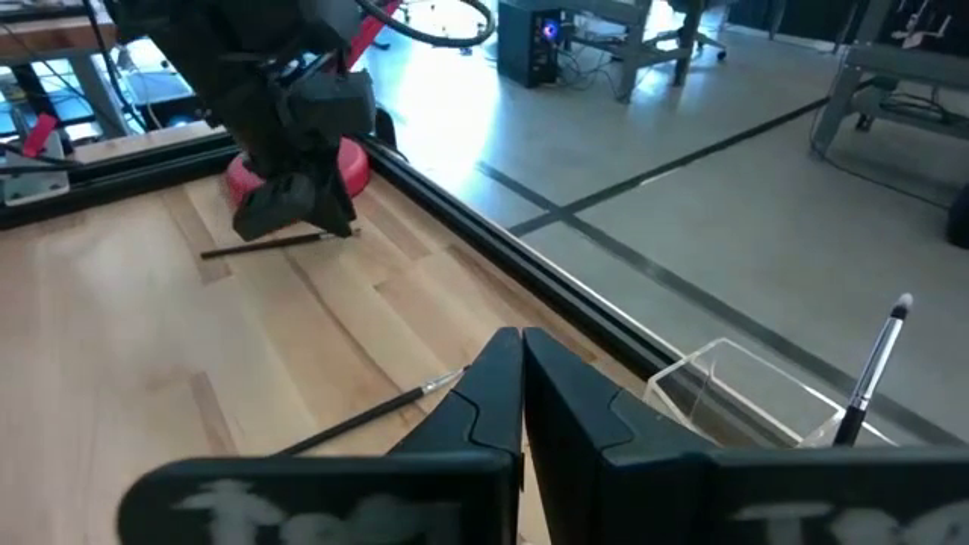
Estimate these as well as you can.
**How much should the hand move in the plane perpendicular to the gripper's axis to point right at the thin dark brush handle located at 412,394?**
2.1 in left and 5.1 in down in the end effector's frame.

**How far to go forward till I'm level with the thin dark brush handle located at 412,394?**
6.6 in more.

